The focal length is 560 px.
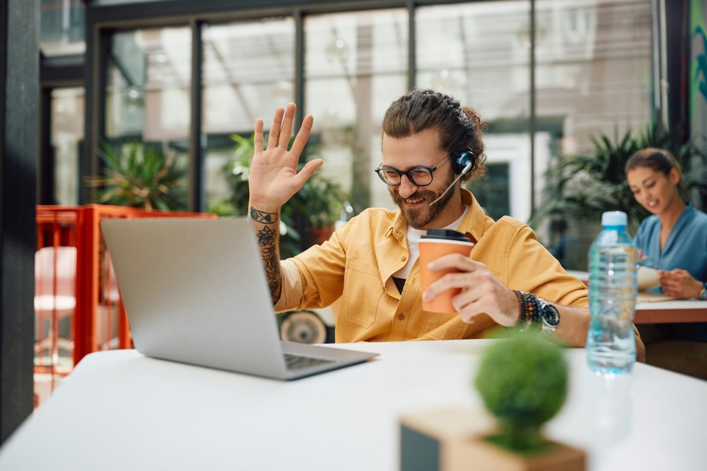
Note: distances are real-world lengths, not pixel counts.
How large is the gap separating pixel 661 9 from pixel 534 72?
3.83 ft

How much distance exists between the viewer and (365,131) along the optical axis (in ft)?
17.8

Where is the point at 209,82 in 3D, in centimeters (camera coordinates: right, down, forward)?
(-148, -157, 575)

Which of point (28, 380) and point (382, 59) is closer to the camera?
point (28, 380)

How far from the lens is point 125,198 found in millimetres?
5355

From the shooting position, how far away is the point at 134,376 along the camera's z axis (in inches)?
36.0

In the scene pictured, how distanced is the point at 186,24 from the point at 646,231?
190 inches

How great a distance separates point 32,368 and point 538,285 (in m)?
1.77

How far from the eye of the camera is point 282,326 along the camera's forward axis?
4.31m

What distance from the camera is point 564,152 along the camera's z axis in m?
5.03

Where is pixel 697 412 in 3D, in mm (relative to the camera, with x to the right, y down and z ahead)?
(431, 223, 705)

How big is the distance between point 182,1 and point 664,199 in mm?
4875

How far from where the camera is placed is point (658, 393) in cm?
79

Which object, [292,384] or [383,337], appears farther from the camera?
[383,337]

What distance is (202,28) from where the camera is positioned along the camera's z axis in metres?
5.76

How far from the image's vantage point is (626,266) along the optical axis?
1.05 metres

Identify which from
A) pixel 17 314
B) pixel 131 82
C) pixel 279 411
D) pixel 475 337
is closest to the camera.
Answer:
pixel 279 411

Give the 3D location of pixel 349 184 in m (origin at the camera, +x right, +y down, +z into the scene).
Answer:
(-0.04, -0.49, 5.41)

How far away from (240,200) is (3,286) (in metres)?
3.37

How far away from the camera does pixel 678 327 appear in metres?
2.54

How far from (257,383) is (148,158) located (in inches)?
194

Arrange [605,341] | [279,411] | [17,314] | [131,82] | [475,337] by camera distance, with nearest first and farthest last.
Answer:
[279,411] → [605,341] → [475,337] → [17,314] → [131,82]

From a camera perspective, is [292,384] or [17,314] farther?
[17,314]
